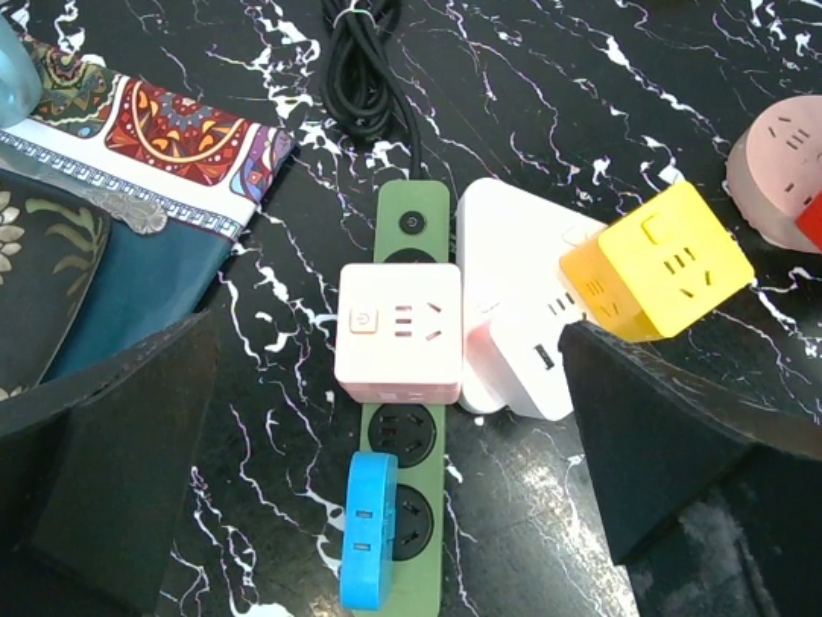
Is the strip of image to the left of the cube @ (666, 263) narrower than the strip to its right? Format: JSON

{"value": "no"}

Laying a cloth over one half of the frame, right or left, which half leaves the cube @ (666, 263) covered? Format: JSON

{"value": "right"}

